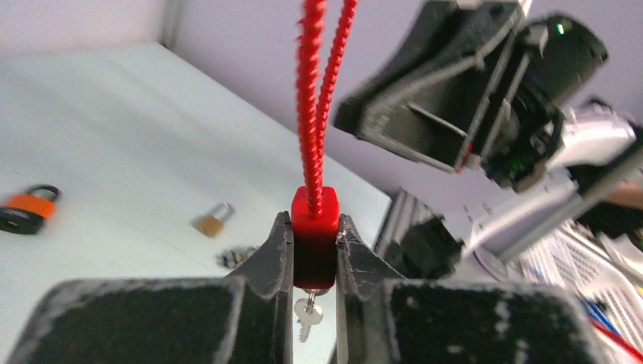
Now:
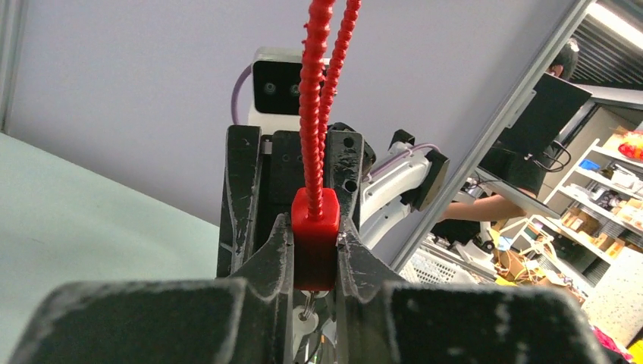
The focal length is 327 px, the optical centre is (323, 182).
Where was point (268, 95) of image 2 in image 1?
moved
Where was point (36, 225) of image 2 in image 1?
[188, 132]
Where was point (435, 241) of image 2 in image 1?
[575, 229]
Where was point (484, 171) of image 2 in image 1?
out of view
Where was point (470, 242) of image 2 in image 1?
[623, 237]
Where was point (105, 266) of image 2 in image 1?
[237, 178]
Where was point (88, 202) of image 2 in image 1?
[227, 120]
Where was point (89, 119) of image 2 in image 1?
[235, 43]
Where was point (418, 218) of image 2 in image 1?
[571, 193]
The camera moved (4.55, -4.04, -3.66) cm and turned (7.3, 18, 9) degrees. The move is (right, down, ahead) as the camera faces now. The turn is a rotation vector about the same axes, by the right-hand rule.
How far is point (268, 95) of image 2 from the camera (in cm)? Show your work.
Same point in image 1: it moved, so can't triangulate
Depth by eye ≈ 23.3 cm
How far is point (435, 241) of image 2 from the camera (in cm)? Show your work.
Same point in image 1: (575, 229)
Lens distortion: small
Without the rotation = (575, 229) rotated by (-7.3, -18, -9) degrees = (449, 234)
Disparity in x = 449 − 435 = 14 px
Pixels from centre = 449 − 323 = 126 px
Depth = (focal length × move right − pixels from centre × move ahead) ÷ disparity = (327 × 4.55 − 126 × (-3.66)) ÷ 14 = (1487.85 − (-461.16)) ÷ 14 = 1949.01 ÷ 14 = 139.2 cm
